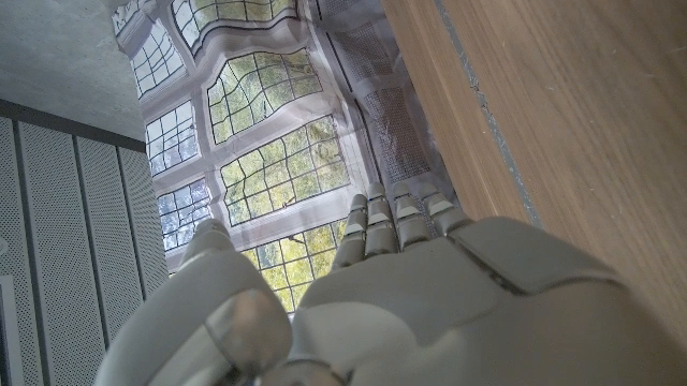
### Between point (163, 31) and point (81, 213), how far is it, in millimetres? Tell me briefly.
948 mm or so.

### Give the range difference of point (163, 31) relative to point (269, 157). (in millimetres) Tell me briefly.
Point (163, 31) is 137 mm farther back.

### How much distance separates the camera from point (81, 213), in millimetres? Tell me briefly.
It's 1129 mm away.

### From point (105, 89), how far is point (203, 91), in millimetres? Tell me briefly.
Roughly 841 mm.

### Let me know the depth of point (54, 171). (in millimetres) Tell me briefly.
1093 mm.

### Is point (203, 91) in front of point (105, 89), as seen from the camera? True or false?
True.

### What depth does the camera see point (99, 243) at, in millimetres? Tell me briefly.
Somewhere near 1150 mm.

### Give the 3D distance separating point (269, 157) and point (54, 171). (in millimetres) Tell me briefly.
Somewhere around 1228 mm.

